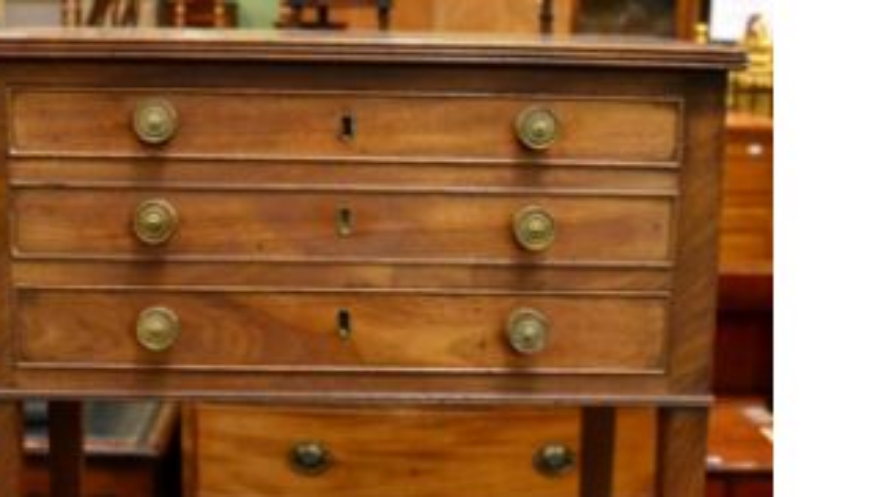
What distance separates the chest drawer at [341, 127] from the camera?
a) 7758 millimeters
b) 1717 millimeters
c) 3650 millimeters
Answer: b) 1717 millimeters
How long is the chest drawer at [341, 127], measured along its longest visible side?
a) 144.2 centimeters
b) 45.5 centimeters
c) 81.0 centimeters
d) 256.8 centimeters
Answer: b) 45.5 centimeters
